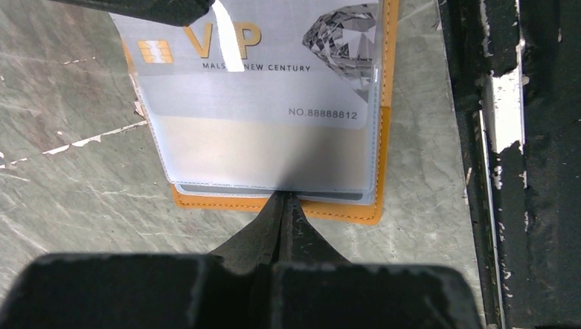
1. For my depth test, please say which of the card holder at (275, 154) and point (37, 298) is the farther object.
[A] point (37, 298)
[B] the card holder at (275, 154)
B
